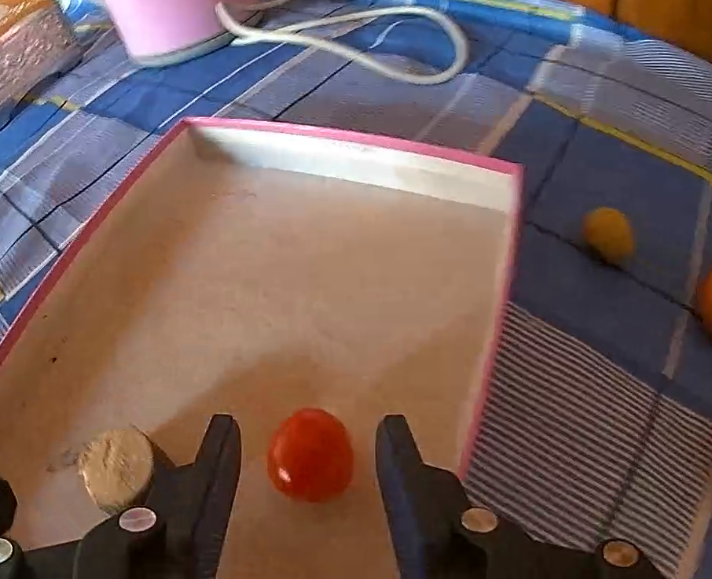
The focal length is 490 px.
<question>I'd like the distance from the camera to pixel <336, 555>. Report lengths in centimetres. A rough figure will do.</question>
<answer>Somewhere near 14 centimetres.</answer>
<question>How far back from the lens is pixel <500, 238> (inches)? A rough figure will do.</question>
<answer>The camera is 8 inches from pixel <500, 238>.</answer>
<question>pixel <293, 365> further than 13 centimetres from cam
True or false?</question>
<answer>true</answer>
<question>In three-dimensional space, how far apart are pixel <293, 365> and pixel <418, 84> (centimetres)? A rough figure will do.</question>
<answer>22 centimetres or so.</answer>
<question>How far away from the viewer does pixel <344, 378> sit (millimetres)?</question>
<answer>Roughly 184 millimetres from the viewpoint.</answer>
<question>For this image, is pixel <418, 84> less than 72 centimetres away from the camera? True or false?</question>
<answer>true</answer>
